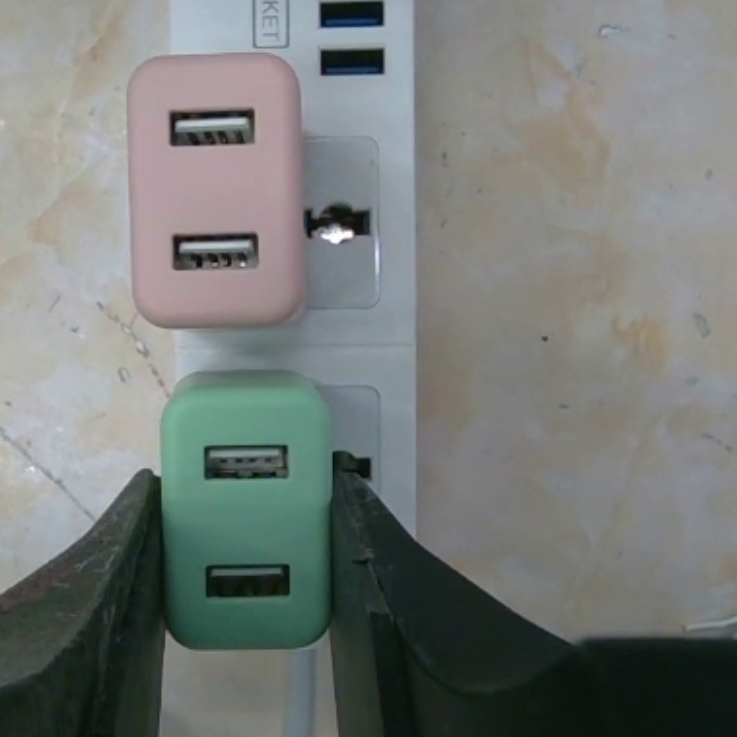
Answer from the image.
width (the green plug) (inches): 1.0
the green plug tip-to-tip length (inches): 1.6
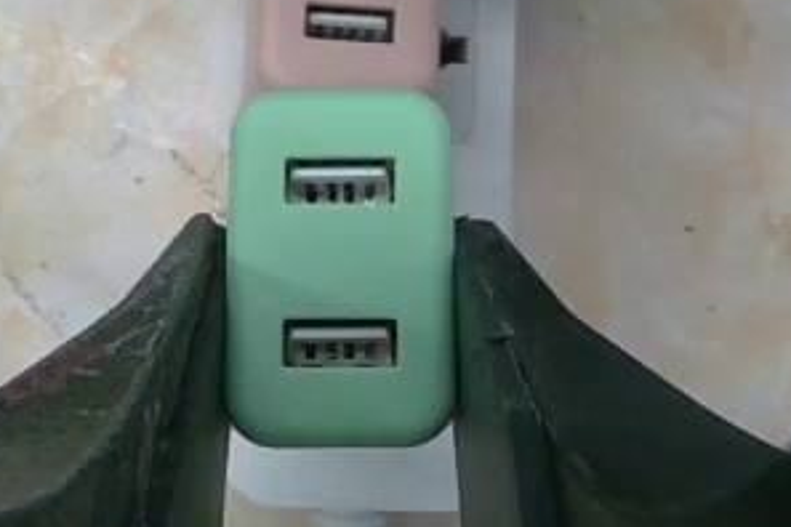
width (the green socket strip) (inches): 1.0
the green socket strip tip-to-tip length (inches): 1.5
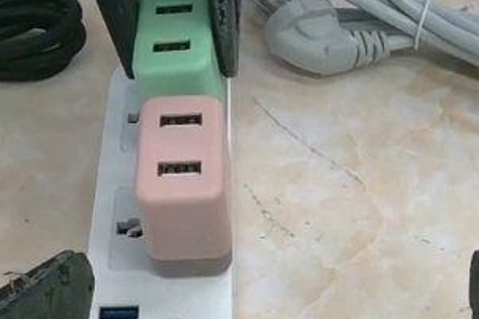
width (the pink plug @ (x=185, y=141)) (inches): 1.0
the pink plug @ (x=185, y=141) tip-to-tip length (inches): 2.0
